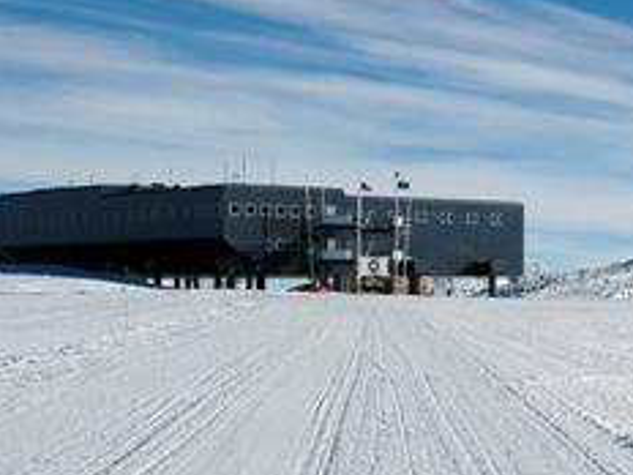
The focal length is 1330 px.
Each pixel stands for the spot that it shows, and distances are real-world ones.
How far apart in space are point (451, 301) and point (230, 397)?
1725 inches

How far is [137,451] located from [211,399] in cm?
390

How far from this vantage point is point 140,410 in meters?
14.1

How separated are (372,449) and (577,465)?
1.80m

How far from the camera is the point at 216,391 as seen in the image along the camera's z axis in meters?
16.0

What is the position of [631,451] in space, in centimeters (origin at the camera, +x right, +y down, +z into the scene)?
(279, 190, 1164)

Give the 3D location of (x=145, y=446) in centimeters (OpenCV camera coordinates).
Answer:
(-149, 182, 1156)

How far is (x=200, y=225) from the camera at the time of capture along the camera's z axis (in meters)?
80.2

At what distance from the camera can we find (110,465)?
10.5 m

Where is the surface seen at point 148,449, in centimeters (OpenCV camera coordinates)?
(-144, 182, 1141)

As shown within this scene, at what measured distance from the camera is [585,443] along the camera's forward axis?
12.0m

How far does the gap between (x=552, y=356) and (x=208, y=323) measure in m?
11.0

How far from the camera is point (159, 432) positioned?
12.4 m

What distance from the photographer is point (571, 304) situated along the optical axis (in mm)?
56791

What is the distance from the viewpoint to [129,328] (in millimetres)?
28343

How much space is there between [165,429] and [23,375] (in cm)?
597

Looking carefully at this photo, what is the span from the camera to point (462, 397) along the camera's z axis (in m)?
15.8
